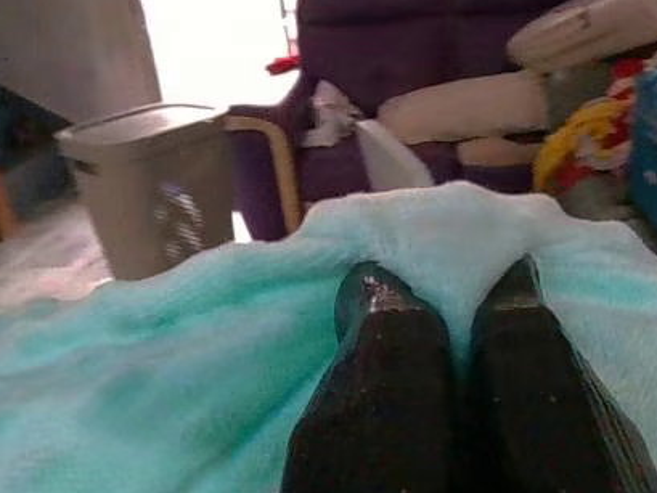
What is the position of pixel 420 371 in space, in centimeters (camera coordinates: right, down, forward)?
(0.9, 1.3, 6.6)

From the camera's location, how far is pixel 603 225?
0.123 metres

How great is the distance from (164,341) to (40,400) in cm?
2.5

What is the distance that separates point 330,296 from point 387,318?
36 mm

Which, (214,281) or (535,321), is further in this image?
(214,281)

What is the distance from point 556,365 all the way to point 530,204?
0.176ft

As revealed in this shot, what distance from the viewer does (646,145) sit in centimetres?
103.6

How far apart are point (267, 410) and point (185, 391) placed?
14mm

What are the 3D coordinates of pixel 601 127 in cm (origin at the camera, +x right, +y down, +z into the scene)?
(57.8, -25.1, 133.2)

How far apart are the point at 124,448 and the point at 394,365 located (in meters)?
0.059

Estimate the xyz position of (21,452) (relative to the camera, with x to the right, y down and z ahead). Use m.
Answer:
(-0.049, 0.033, 0.111)

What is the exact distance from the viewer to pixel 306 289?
11.1 cm

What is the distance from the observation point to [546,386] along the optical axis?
0.065 metres

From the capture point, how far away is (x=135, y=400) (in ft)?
0.366

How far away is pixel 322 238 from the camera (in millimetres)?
110

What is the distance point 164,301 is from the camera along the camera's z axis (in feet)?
0.406

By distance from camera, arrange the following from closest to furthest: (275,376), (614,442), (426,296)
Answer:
(614,442)
(426,296)
(275,376)

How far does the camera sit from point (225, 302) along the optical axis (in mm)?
118

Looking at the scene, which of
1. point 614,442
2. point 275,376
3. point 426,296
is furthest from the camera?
point 275,376

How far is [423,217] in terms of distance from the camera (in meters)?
0.104

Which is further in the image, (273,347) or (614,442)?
(273,347)

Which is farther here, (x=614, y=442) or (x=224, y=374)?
(x=224, y=374)

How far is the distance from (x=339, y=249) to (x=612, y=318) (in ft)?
0.156
